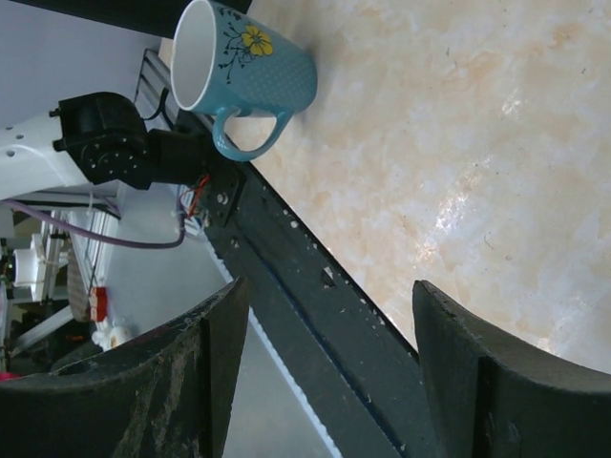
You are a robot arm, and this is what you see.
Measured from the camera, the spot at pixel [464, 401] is 9 centimetres away.
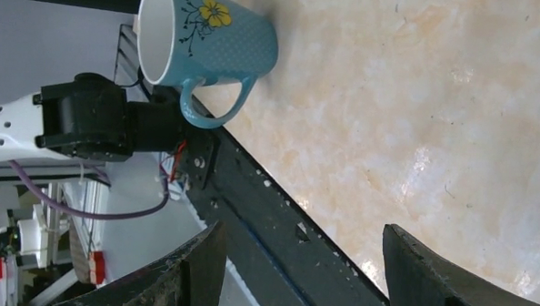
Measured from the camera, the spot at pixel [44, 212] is 135 centimetres away.
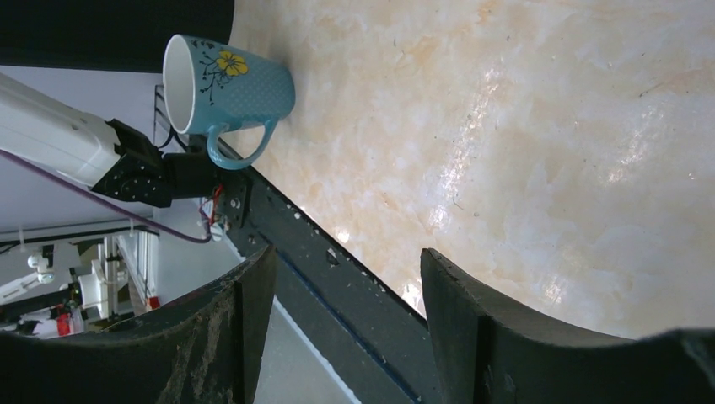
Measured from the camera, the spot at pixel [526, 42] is 20 centimetres away.
